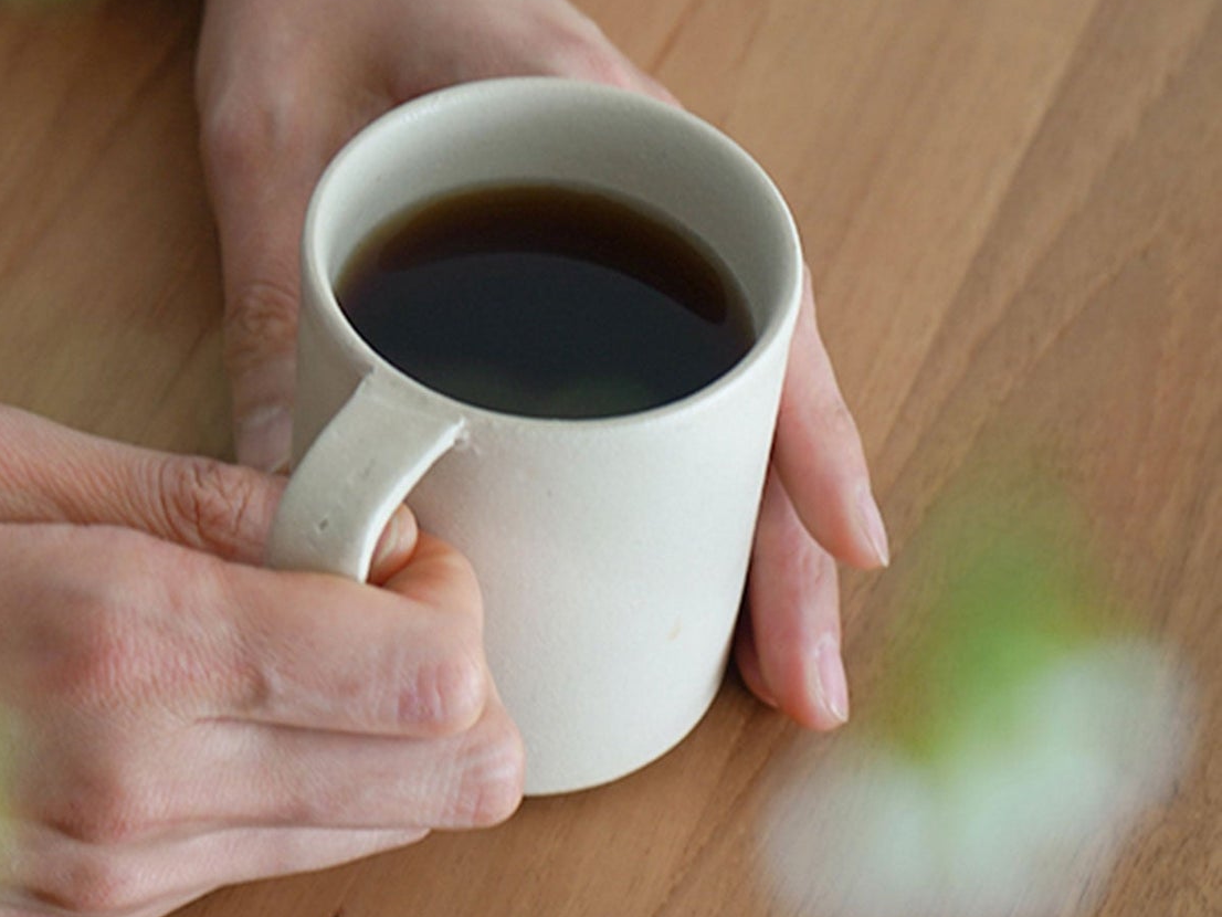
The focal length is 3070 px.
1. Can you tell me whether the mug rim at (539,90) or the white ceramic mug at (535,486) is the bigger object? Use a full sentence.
Comparing the mug rim at (539,90) with the white ceramic mug at (535,486) by longest dimension, the larger is the white ceramic mug.
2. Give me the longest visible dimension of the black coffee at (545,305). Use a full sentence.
The maximum extent of the black coffee at (545,305) is roughly 7.3 centimeters.
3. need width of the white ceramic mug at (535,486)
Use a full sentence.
The true width of the white ceramic mug at (535,486) is 8.0 centimeters.
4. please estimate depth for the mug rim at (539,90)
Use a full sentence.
The mug rim at (539,90) is at a depth of 53.1 centimeters.
